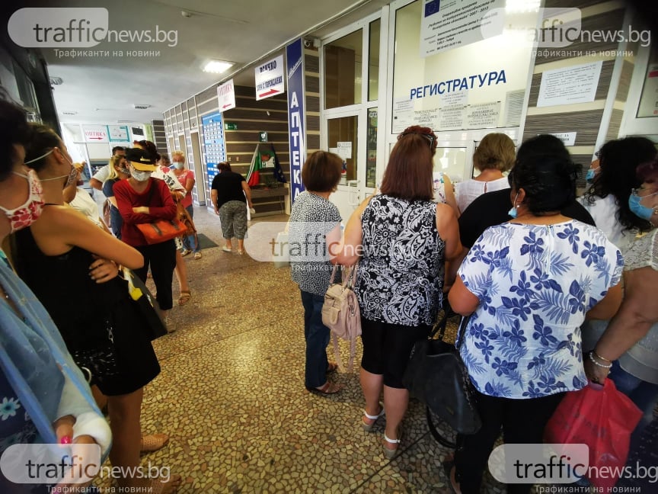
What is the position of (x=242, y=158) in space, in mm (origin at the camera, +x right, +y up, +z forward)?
(-2091, 2128, 6891)

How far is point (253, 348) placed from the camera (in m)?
2.40

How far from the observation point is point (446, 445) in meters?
1.49

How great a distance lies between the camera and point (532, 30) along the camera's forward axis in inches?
89.2

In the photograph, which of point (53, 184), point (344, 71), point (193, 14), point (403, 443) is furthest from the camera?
point (344, 71)

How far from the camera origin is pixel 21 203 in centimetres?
73

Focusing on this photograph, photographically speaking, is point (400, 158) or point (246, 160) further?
point (246, 160)

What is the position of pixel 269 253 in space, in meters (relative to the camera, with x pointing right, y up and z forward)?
(-0.95, -0.10, 4.61)

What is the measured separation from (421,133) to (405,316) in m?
0.82

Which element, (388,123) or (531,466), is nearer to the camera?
(531,466)

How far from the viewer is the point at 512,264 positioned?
900 mm

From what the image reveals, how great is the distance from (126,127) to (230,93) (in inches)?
536

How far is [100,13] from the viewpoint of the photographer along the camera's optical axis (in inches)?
128

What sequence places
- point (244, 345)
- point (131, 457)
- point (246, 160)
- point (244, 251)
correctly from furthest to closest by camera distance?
point (246, 160), point (244, 251), point (244, 345), point (131, 457)

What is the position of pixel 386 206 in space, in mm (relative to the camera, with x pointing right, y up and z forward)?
(253, 179, 1251)

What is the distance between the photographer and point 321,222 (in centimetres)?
162

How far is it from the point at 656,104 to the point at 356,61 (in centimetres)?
331

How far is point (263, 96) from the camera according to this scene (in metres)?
4.89

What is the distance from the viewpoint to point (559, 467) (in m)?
1.38

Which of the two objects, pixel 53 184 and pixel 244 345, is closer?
pixel 53 184

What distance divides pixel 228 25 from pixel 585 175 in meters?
4.23

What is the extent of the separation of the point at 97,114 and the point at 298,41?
447 inches

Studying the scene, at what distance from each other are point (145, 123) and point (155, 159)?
15285 millimetres
